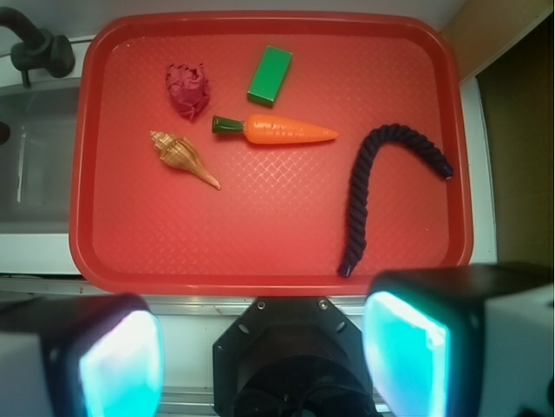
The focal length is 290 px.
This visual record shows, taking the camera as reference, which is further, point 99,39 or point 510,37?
point 99,39

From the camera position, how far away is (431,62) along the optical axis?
0.310 metres

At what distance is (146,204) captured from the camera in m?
0.289

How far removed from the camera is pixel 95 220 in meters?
0.287

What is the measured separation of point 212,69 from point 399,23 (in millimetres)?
214

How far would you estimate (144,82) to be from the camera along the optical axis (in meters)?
0.303

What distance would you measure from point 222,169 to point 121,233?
0.121 meters

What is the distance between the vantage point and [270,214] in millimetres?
288

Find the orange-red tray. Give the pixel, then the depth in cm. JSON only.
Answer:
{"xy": [259, 243], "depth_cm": 28.6}

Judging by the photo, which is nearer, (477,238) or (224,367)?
(224,367)

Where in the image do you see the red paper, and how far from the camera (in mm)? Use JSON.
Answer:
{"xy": [187, 89], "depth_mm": 258}

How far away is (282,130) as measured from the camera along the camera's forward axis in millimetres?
275

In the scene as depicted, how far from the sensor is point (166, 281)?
27.5 cm

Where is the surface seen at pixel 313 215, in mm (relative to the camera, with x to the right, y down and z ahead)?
(50, 2, 289)

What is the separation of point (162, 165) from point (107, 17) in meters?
0.180

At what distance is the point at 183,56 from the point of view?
306 mm

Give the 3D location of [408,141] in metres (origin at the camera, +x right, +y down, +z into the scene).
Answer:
(0.148, -0.073, 0.288)

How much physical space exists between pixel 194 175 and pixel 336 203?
0.147m
